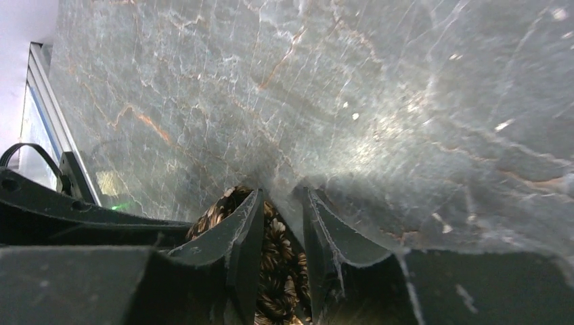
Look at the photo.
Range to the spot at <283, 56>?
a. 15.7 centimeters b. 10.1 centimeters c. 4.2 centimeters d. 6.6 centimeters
a
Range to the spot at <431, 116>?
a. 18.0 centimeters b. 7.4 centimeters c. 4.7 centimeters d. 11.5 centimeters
d
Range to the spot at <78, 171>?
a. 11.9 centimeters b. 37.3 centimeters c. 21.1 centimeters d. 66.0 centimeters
b
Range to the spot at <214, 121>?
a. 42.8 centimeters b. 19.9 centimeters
b
